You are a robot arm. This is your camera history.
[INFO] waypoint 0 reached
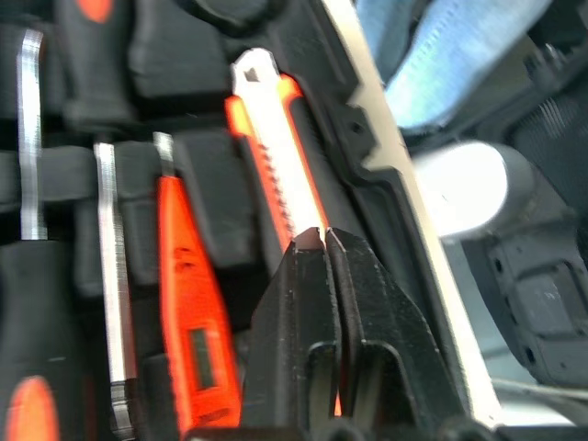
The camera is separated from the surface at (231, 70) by 0.148 metres.
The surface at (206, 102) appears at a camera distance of 0.147 metres.
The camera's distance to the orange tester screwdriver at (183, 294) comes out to 0.108 metres.
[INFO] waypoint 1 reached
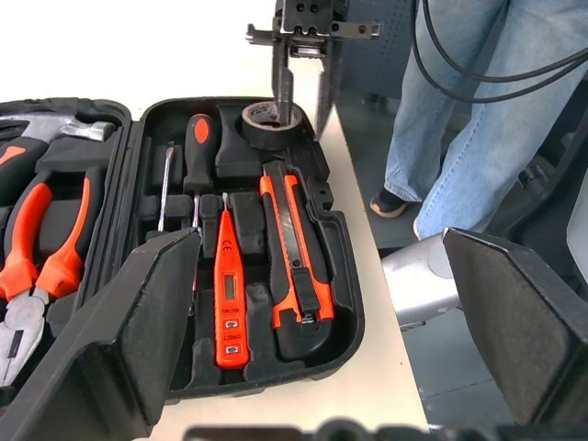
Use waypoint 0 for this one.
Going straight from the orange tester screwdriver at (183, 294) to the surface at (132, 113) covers 0.070 metres.
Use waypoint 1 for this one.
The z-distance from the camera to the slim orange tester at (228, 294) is 0.211 metres.
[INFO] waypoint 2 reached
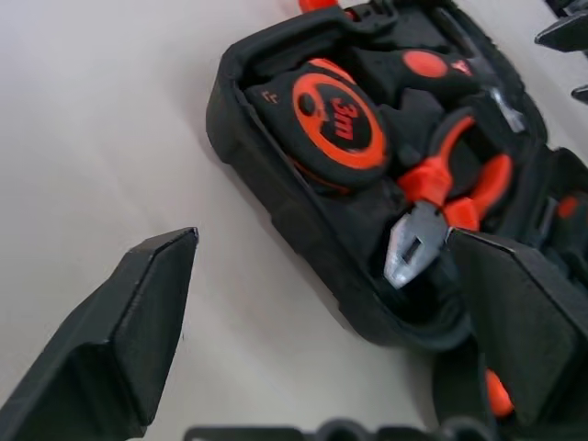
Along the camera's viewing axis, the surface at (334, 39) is 0.183 metres out.
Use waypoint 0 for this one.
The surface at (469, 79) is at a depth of 0.705 metres.
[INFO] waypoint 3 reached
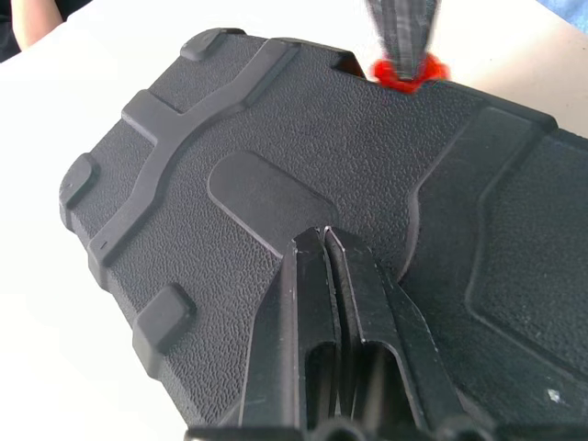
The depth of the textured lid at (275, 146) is 0.133 metres.
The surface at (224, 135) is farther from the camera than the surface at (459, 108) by 0.035 metres.
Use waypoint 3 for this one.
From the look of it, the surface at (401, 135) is 0.114 metres from the camera.
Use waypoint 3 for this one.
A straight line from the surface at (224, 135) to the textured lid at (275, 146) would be 0.026 metres long.
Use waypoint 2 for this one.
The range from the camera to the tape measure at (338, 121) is 0.154 metres.
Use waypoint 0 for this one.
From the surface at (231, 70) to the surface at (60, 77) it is 0.065 metres.
